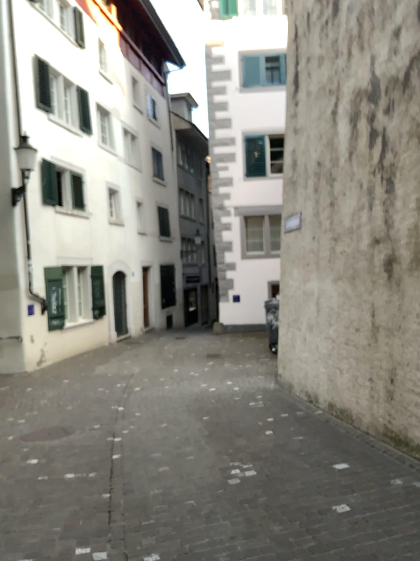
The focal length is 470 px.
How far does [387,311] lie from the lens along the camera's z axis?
14.4 ft

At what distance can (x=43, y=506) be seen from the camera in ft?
11.8

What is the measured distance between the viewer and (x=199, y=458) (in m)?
4.47

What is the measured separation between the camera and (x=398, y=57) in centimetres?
417

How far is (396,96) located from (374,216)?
108 cm

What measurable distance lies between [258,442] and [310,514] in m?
1.66

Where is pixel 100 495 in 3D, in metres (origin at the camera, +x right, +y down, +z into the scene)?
(-0.86, 1.75, 3.76)

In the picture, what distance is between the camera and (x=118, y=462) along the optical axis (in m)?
4.58

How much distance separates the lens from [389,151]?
4.26 m

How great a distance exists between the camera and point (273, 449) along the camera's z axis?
450 cm

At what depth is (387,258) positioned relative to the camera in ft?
14.4

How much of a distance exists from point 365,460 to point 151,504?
1848mm

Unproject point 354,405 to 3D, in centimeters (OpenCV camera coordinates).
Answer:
(149, 134, 486)

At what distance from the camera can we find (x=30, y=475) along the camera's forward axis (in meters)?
4.34

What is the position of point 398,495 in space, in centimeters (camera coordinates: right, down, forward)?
(132, 154, 330)
